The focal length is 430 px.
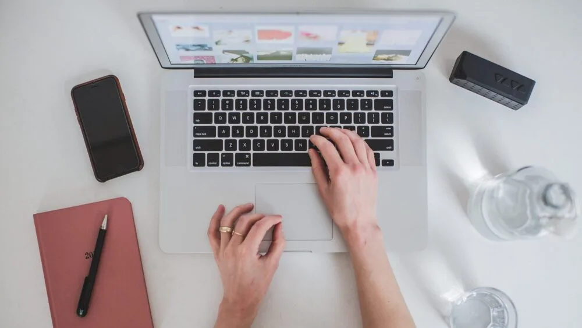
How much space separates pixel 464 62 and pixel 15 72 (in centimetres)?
81

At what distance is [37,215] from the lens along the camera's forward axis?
746 mm

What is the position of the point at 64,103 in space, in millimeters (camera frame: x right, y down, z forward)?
(-412, -110, 785)

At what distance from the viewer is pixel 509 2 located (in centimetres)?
80

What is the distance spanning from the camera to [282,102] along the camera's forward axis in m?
0.75

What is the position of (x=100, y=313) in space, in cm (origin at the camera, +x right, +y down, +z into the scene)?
(-32, 25, 74)

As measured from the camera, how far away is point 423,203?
2.46ft

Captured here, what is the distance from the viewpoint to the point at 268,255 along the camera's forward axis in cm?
72

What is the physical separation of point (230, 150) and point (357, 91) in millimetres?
244

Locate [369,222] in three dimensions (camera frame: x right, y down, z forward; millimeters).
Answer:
(133, 99, 733)

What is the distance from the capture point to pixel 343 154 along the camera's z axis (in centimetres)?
74

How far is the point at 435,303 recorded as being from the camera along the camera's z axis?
76cm

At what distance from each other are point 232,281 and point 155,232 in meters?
0.17

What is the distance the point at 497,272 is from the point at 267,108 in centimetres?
50

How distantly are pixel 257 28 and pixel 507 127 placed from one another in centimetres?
49

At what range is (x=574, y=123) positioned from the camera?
790mm

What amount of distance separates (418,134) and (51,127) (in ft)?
2.15

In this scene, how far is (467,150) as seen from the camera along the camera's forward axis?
31.0 inches
